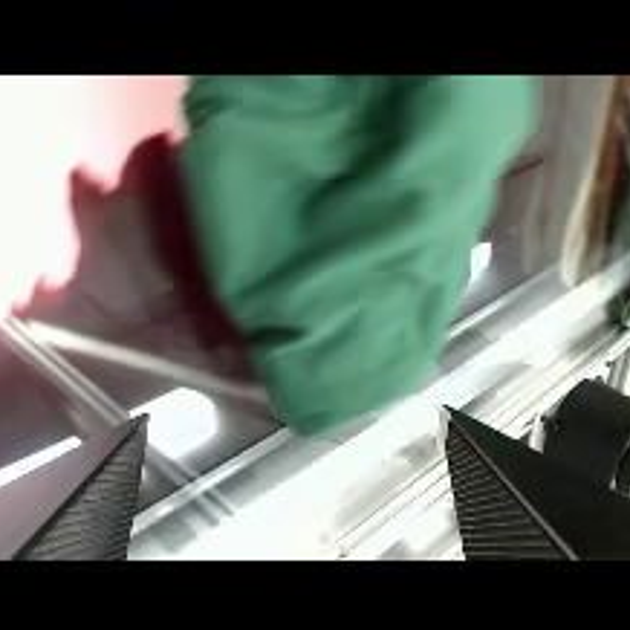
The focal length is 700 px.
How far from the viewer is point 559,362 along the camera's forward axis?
0.702 m

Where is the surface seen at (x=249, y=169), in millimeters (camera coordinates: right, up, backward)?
(-30, 68, -322)

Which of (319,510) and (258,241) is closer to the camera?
(258,241)

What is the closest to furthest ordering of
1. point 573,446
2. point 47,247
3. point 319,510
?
point 47,247 < point 319,510 < point 573,446

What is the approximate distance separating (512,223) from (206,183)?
31.2cm

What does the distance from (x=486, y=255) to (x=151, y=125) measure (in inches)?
12.56

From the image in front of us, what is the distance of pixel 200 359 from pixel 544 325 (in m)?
0.387

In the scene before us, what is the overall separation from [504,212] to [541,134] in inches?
2.47

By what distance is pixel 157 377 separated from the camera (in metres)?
0.349

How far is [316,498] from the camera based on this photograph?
1.577 ft

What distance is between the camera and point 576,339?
71.8 cm

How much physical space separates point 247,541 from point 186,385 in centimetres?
13.6

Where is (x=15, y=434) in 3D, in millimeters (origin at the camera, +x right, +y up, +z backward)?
(-132, -53, -301)

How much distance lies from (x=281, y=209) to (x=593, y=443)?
451mm

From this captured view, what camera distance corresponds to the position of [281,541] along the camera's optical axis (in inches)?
18.52

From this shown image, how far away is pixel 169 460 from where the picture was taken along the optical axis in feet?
1.238

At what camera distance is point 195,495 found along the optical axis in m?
0.397

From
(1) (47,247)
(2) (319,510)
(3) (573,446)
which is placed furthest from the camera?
(3) (573,446)

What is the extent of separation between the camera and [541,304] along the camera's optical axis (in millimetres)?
634

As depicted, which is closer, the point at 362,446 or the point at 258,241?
the point at 258,241

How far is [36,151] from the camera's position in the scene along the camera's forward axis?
263mm

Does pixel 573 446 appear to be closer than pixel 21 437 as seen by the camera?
No

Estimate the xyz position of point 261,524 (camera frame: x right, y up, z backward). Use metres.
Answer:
(-0.035, -0.136, -0.448)
